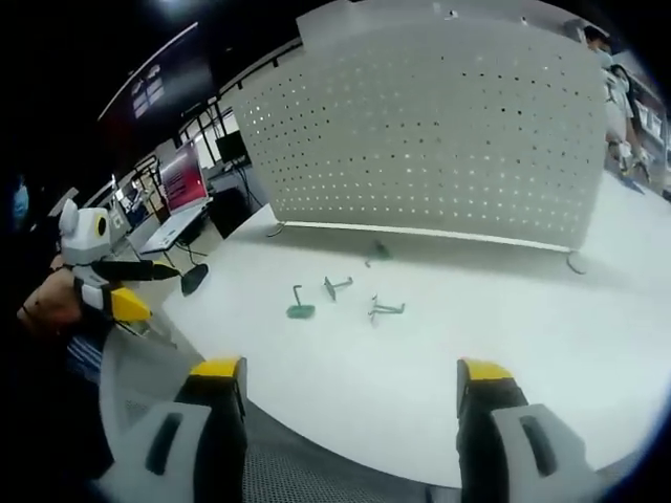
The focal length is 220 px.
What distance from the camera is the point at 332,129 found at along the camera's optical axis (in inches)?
13.39

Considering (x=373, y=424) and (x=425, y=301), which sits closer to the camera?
(x=373, y=424)

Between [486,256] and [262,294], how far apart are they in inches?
15.75

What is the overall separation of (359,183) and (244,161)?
2.66 metres

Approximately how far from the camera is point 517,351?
7.43 inches

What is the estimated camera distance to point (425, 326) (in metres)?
0.26

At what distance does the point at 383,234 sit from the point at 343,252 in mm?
87

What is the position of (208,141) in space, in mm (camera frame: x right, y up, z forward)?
(-3575, 2925, 4224)

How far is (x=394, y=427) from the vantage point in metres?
0.17

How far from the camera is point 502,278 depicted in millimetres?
276

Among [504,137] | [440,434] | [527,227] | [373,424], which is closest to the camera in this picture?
[440,434]

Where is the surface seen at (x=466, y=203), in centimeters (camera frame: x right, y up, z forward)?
(19.4, 8.8, 32.4)

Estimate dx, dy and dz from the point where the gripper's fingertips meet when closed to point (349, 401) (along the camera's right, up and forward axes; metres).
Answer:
(-0.011, -0.105, 0.079)

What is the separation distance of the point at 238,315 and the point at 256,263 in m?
0.15

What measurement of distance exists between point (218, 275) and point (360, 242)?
352 mm

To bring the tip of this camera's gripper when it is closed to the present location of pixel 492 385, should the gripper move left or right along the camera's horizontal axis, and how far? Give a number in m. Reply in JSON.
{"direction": "right", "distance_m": 0.047}

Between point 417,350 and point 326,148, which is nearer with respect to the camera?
point 417,350

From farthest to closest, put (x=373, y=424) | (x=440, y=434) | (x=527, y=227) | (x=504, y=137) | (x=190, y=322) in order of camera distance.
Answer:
(x=190, y=322) > (x=527, y=227) > (x=504, y=137) > (x=373, y=424) > (x=440, y=434)

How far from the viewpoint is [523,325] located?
20.9cm

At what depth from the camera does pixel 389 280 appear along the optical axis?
0.34 meters

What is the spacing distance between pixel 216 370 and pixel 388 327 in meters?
0.23

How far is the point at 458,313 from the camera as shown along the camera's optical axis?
25.8 cm

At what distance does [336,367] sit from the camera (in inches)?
9.65

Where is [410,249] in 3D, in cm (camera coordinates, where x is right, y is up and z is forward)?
(10.8, 1.3, 37.9)

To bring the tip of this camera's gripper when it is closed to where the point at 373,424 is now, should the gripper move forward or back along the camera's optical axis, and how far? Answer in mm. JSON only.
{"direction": "forward", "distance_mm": 53}

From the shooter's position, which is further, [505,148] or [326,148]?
[326,148]

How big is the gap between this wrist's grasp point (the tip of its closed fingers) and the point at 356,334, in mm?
155
